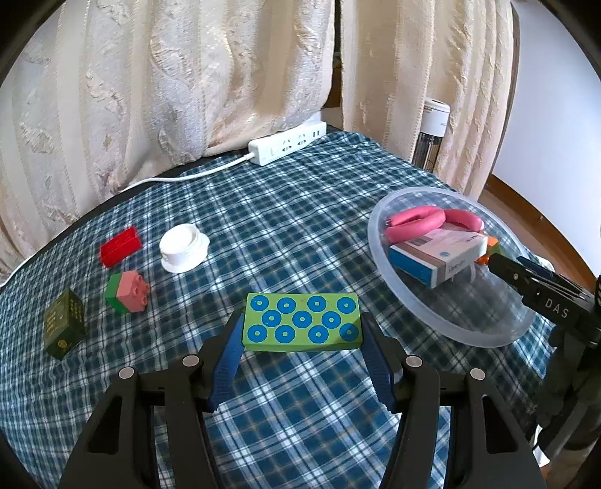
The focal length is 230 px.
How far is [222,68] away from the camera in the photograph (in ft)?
0.941

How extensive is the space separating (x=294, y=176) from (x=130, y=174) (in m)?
0.330

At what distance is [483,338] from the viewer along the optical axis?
133mm

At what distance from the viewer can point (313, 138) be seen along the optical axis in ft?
1.453

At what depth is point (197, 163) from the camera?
401 mm

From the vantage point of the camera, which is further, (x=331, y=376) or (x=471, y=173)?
(x=471, y=173)

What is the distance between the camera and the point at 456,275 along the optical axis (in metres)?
0.218

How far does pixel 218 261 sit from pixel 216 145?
27.7 centimetres

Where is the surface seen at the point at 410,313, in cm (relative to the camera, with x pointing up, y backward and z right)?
(-5.3, -19.2, 10.0)

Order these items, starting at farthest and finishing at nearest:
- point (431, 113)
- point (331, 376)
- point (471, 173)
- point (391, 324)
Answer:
point (471, 173) > point (431, 113) > point (391, 324) > point (331, 376)

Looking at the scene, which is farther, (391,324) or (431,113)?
(431,113)

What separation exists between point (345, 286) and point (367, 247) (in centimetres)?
5.8

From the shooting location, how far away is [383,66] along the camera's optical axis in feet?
1.272

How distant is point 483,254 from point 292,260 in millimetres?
212

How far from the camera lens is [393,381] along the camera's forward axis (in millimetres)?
65

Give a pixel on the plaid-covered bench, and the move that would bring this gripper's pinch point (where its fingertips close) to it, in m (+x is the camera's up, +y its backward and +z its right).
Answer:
[301, 226], offset (0.069, -0.144, 0.000)

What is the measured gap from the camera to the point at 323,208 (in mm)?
295

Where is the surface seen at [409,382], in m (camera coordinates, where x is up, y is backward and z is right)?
(-0.044, -0.065, 0.037)
